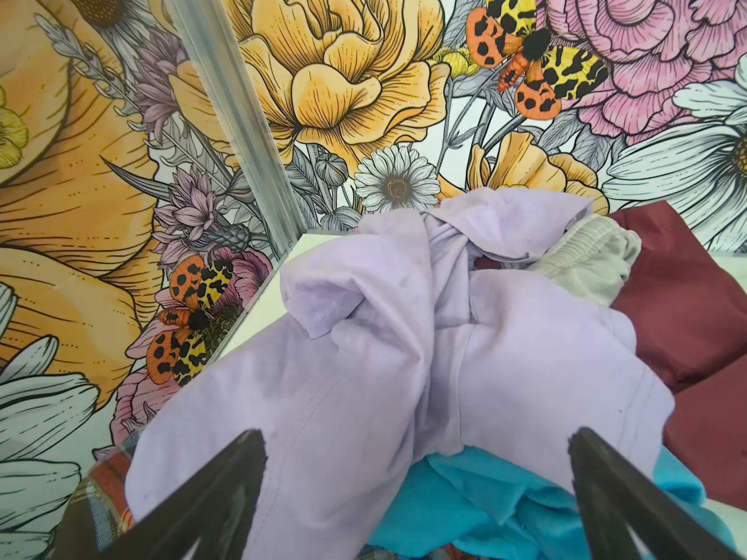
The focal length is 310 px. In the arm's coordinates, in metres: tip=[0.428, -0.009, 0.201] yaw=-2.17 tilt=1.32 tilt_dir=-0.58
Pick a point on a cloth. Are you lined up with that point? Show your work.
Cloth: pixel (708, 315)
Going straight down, the gripper lands at: (434, 543)
Offset right in the picture ≈ 0.202 m
Offset up in the picture ≈ 0.107 m
Picture right, in the arm's axes = (cos(yaw), sin(yaw)) = (cos(-2.17), sin(-2.17)) = (-0.564, -0.826)
Picture up, in the arm's axes = (-sin(yaw), cos(yaw)) = (0.826, -0.564)
Move = offset right × picture right + offset up × picture up = 0.202 × (-0.564, -0.826) + 0.107 × (0.826, -0.564) = (-0.026, -0.227) m
New position = tip + move = (0.428, -0.009) + (-0.026, -0.227) = (0.402, -0.236) m
Length of the move = √((-0.026)² + (-0.227)²) = 0.228 m
Lined up (within 0.02 m)? 0.228 ≥ 0.02, so no
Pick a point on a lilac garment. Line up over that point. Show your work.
Lilac garment: pixel (418, 349)
Going straight down, the gripper lands at: (434, 543)
Offset right in the picture ≈ -0.002 m
Offset up in the picture ≈ 0.065 m
Picture right, in the arm's axes = (cos(yaw), sin(yaw)) = (cos(-2.17), sin(-2.17)) = (-0.564, -0.826)
Picture up, in the arm's axes = (-sin(yaw), cos(yaw)) = (0.826, -0.564)
Move = offset right × picture right + offset up × picture up = -0.002 × (-0.564, -0.826) + 0.065 × (0.826, -0.564) = (0.055, -0.035) m
New position = tip + move = (0.428, -0.009) + (0.055, -0.035) = (0.483, -0.044) m
Length of the move = √(0.055² + (-0.035)²) = 0.065 m
Already lined up (within 0.02 m)? 0.065 ≥ 0.02, so no
